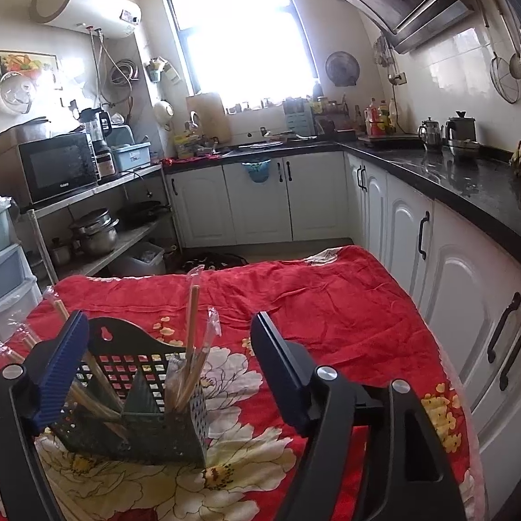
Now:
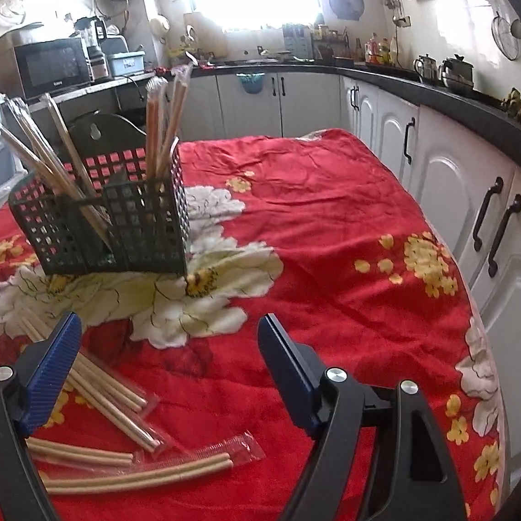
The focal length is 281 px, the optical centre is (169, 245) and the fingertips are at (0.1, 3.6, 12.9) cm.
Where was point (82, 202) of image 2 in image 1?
[103, 419]
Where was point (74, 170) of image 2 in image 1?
[89, 370]
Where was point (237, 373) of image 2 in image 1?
out of view
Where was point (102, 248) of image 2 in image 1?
[120, 440]
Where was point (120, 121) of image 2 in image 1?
[132, 328]
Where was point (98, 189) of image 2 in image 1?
[116, 390]
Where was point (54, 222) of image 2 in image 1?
[73, 423]
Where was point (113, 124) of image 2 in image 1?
[124, 330]
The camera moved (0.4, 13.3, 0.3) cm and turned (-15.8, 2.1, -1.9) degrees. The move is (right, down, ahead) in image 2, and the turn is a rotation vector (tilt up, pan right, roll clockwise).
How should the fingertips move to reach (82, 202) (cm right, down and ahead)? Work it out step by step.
Match in image 1: (103, 419)
Lens distortion: too large to triangulate
Depth by eye: about 24.7 cm
Right of the camera: about -8.0 cm
Down from the camera: about -4.0 cm
From the fingertips = (right, down, depth) - fingertips = (-8.0, -4.0, 24.7) - (0.1, 3.6, 12.9) = (-8.1, -7.6, 11.8) cm
Between the fingers? no
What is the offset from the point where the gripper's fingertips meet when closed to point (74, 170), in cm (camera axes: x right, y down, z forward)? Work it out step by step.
Match in image 1: (89, 370)
Lens distortion: too large to triangulate
Depth by eye: about 30.4 cm
Right of the camera: about -11.0 cm
Down from the camera: about -8.8 cm
From the fingertips = (right, down, depth) - fingertips = (-11.0, -8.8, 30.4) - (0.1, 3.6, 12.9) = (-11.1, -12.4, 17.5) cm
Between the fingers? no
